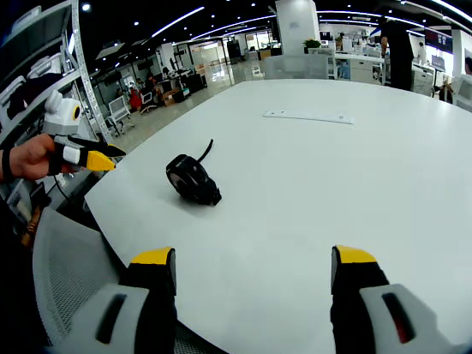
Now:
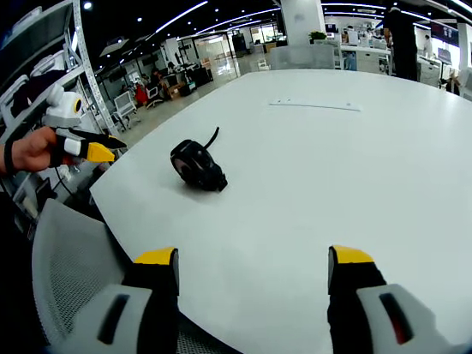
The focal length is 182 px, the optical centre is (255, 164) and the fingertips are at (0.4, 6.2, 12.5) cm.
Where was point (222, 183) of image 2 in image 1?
[216, 197]
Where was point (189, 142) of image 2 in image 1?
[184, 157]
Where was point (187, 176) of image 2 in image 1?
[182, 190]
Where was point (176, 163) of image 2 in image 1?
[172, 177]
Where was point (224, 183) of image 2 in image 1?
[218, 198]
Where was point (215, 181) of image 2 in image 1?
[209, 195]
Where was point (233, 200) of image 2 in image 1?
[229, 211]
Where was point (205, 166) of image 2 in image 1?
[200, 181]
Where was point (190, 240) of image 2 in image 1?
[187, 249]
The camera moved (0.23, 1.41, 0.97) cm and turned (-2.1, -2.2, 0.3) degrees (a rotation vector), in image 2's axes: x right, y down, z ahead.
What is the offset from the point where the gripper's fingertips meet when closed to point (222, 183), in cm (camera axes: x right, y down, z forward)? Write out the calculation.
Match in image 1: (216, 197)
Lens distortion: small
With the camera's turn undone = (216, 197) rotated by (2.1, 2.2, -0.3) degrees = (224, 190)
Parallax in y = 190 - 183 = 7 px, too small to triangulate
Estimated depth ≈ 31.3 cm
Right of the camera ≈ -5.8 cm
Down from the camera ≈ 3.4 cm
From the fingertips = (right, down, depth) - fingertips = (-5.8, 3.4, 31.3) - (0.4, 6.2, 12.5) = (-6.2, -2.8, 18.8) cm
Between the fingers? no
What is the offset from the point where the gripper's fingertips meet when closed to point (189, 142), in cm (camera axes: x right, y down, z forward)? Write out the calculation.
Match in image 1: (184, 157)
Lens distortion: small
With the camera's turn undone = (184, 157) rotated by (2.1, 2.2, -0.3) degrees = (192, 151)
Parallax in y = 151 - 142 = 9 px, too small to triangulate
Estimated depth ≈ 30.2 cm
Right of the camera ≈ -11.6 cm
Down from the camera ≈ -3.8 cm
From the fingertips = (right, down, depth) - fingertips = (-11.6, -3.8, 30.2) - (0.4, 6.2, 12.5) = (-12.0, -10.0, 17.7) cm
Between the fingers? no
